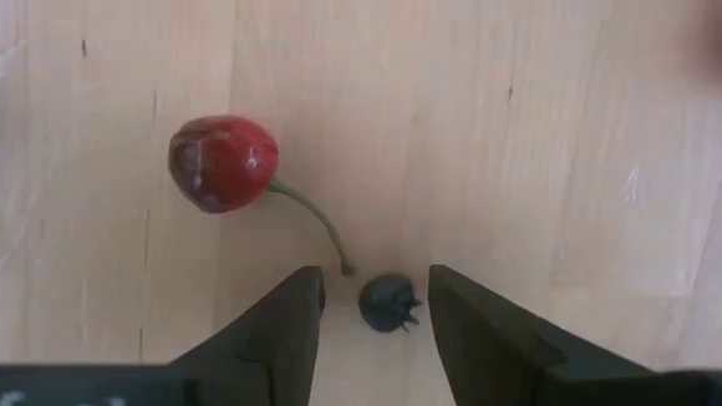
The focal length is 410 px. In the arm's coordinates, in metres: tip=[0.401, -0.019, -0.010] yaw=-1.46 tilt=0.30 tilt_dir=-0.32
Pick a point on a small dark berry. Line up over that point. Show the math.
Small dark berry: pixel (389, 303)
Where the gripper would land: (368, 291)
Gap right in the image ~ 0.005 m
Gap up in the image ~ -0.002 m
Image right, in the arm's axes = (cos(yaw), sin(yaw)) = (cos(-1.46), sin(-1.46)) = (0.111, -0.994)
Image up, in the arm's axes = (-sin(yaw), cos(yaw)) = (0.994, 0.111)
Move = gap right * image right + gap up * image up = 0.005 * (0.111, -0.994) + (-0.002) * (0.994, 0.111) = (-0.001, -0.005) m
Target = tip + move = (0.401, -0.019) + (-0.001, -0.005) = (0.400, -0.024) m
Distance to move = sqrt((-0.001)**2 + (-0.005)**2) = 0.005 m
Already lined up (within 0.02 m)? 0.005 < 0.02, so yes
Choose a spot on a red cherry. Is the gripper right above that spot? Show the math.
Red cherry: pixel (224, 162)
Where the gripper would land: (368, 291)
Gap right in the image ~ -0.034 m
Gap up in the image ~ 0.034 m
Image right, in the arm's axes = (cos(yaw), sin(yaw)) = (cos(-1.46), sin(-1.46)) = (0.111, -0.994)
Image up, in the arm's axes = (-sin(yaw), cos(yaw)) = (0.994, 0.111)
Move = gap right * image right + gap up * image up = -0.034 * (0.111, -0.994) + 0.034 * (0.994, 0.111) = (0.030, 0.038) m
Target = tip + move = (0.401, -0.019) + (0.030, 0.038) = (0.431, 0.019) m
Distance to move = sqrt(0.030**2 + 0.038**2) = 0.048 m
Lined up (within 0.02 m)? 0.048 >= 0.02, so no
